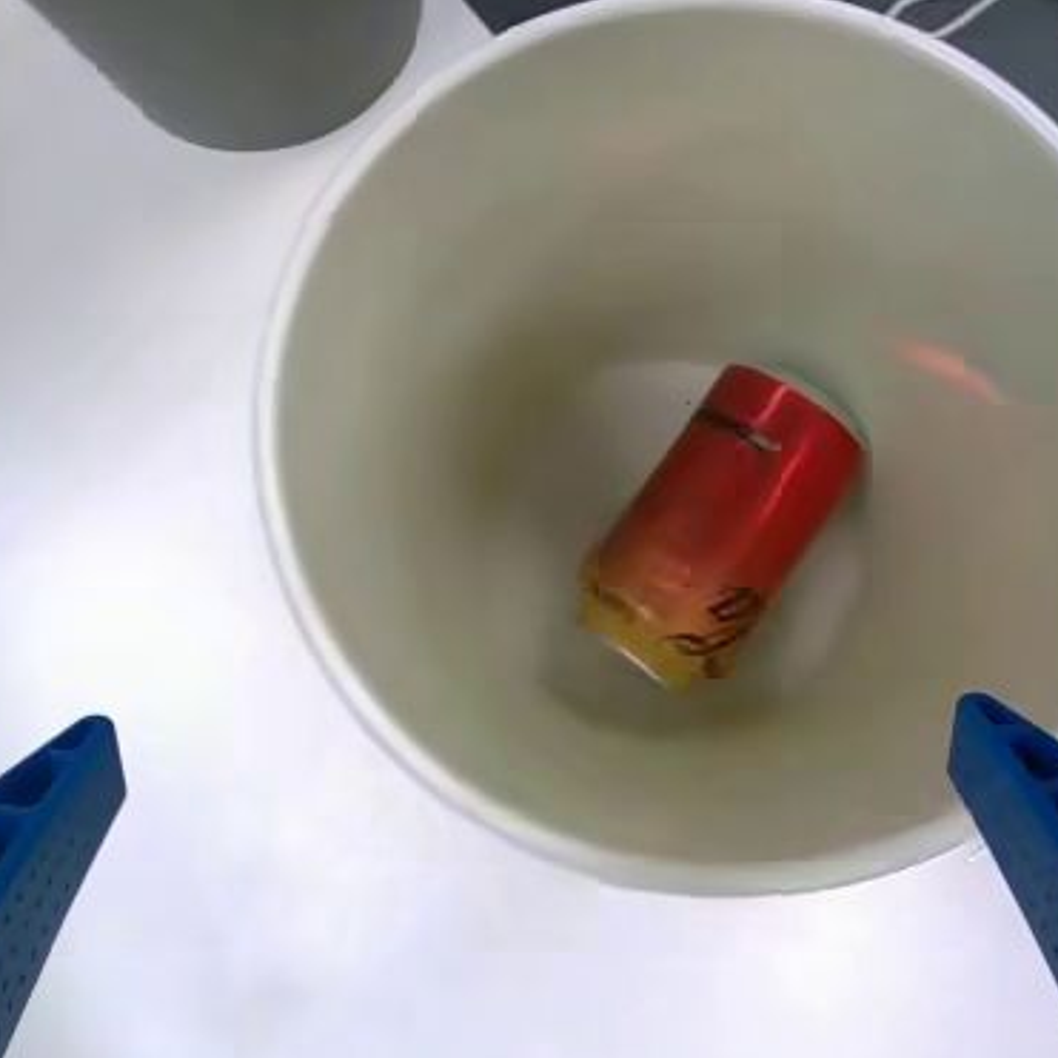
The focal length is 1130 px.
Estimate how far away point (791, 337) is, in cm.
42.9
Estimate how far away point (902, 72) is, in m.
0.278
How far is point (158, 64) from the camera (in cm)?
44.7
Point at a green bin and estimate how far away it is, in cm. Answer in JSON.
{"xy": [728, 808], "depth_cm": 28.2}
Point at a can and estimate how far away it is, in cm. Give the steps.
Pixel: (722, 526)
Opposite edges: (627, 657), (810, 396)
Span in pixels = √((810 - 627)² + (657 - 396)²) = 319 px
True span ≈ 11.7 cm
Depth = focal length × true span / span in pixels = 1130 × 11.7 / 319 = 41.4 cm
